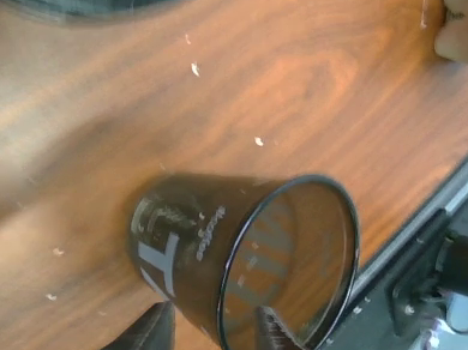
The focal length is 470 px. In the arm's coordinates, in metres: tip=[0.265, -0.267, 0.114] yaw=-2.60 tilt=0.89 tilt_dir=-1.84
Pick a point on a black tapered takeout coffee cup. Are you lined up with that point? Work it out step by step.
Black tapered takeout coffee cup: pixel (226, 246)
Spot straight below the gripper: (71, 239)
Error right in the picture ≈ 0.020 m
Error up in the picture ≈ 0.014 m
Picture right, in the arm's axes = (cos(yaw), sin(yaw)) = (cos(-2.60), sin(-2.60)) = (-0.857, -0.516)
Picture up, in the arm's axes = (-sin(yaw), cos(yaw)) = (0.516, -0.857)
Move = error right × picture right + error up × picture up = 0.020 × (-0.857, -0.516) + 0.014 × (0.516, -0.857) = (-0.010, -0.022) m
Target = tip + move = (0.265, -0.267) + (-0.010, -0.022) = (0.255, -0.289) m
Length of the move = √((-0.010)² + (-0.022)²) = 0.024 m
Lined up (within 0.02 m)? 0.024 ≥ 0.02, so no
